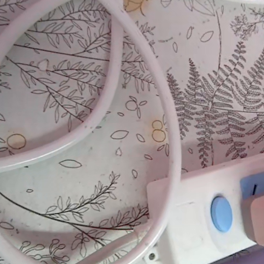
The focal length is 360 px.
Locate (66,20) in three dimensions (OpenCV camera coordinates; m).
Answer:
(-0.034, -0.060, 0.235)

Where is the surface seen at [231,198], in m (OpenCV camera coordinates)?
(0.061, 0.039, 0.216)

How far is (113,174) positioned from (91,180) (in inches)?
0.52

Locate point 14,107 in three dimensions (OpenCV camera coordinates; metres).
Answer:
(-0.058, -0.011, 0.224)

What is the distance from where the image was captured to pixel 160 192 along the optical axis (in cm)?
21.8

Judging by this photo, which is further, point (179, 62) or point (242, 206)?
point (179, 62)

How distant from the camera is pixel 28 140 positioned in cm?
22.3

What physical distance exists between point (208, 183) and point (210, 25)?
0.110 metres

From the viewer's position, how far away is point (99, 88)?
23.5 centimetres

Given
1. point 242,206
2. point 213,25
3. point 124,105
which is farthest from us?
point 213,25

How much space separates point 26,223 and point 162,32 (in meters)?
0.134

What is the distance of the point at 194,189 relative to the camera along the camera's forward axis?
0.690 feet

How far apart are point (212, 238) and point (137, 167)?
0.205ft

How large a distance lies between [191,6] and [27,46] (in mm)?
106

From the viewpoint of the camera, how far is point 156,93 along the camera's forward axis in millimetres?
242

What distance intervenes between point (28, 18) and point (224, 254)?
6.55 inches

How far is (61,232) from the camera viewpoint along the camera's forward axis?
221 millimetres

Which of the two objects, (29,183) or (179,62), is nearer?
(29,183)

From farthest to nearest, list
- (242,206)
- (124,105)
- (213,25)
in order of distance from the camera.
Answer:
(213,25) → (124,105) → (242,206)

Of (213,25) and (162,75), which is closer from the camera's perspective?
(162,75)

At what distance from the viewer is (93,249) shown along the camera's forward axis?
8.80 inches

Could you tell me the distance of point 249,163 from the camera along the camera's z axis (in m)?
0.222

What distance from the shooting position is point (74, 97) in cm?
23.1
